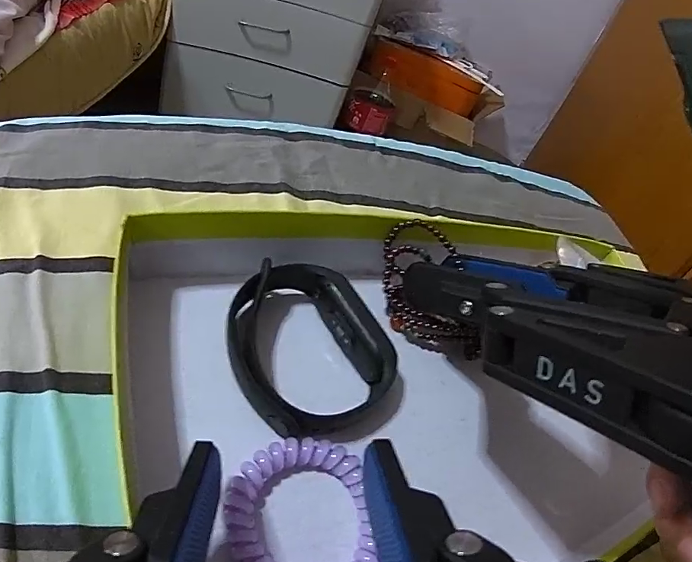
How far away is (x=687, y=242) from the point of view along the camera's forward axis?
0.65m

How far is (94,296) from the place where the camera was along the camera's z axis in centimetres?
15.5

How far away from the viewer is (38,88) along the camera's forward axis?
1.703 feet

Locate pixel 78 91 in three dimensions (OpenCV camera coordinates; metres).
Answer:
(-0.411, -0.316, 0.615)

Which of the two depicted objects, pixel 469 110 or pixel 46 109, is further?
pixel 469 110

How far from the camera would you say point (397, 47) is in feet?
3.38

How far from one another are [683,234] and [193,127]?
79.4cm

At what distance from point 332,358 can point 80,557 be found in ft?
0.39

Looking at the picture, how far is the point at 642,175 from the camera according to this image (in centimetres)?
81.2

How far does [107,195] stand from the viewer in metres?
0.19

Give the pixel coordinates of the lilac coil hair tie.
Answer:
[302, 523]

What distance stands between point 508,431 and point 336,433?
7.9 cm

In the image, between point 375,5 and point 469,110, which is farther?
point 469,110

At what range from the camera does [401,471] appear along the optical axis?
103mm

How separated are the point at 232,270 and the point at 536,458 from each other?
148 millimetres

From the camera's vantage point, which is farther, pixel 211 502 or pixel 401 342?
pixel 401 342

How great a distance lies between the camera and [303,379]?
16.3 centimetres

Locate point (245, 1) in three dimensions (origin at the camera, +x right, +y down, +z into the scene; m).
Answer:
(-0.172, -0.535, 0.762)
